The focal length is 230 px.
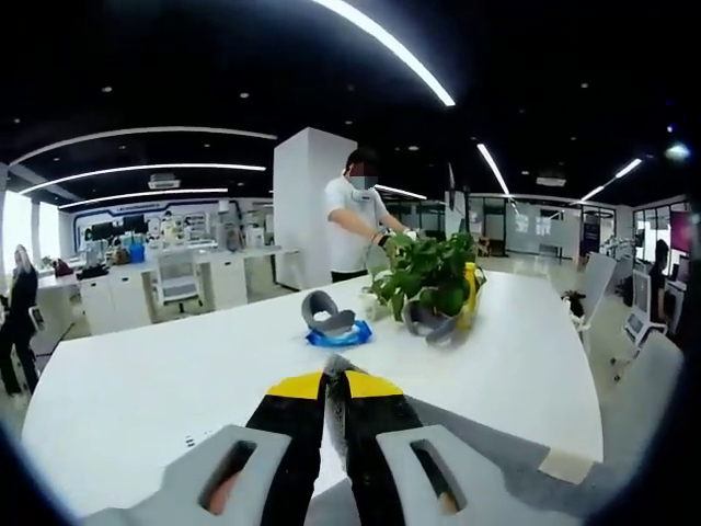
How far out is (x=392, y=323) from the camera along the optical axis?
0.729 meters

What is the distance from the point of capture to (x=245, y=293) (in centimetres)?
253.7

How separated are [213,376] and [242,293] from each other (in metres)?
2.267

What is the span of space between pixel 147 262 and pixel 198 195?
3.777 m

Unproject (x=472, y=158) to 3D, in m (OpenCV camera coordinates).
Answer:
(2.822, -2.360, 4.069)

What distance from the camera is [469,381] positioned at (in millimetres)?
394

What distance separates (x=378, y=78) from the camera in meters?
2.189

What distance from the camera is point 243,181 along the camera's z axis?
554.6 centimetres

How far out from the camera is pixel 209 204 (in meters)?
5.323

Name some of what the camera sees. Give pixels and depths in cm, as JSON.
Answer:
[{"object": "potted plant", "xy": [429, 279], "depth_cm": 63.7}, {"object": "person", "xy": [356, 219], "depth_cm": 136.0}]

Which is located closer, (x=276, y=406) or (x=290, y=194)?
(x=276, y=406)

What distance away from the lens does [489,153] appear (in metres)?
3.484

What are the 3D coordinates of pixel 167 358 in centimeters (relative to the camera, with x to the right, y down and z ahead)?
(-45.9, 23.9, 44.1)

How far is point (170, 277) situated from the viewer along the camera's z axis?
1.927 metres

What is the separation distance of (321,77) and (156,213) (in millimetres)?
5100

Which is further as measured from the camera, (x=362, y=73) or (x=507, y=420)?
(x=362, y=73)

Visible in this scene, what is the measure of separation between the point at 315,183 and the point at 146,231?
429.0 cm

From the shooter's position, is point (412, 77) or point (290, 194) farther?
point (290, 194)
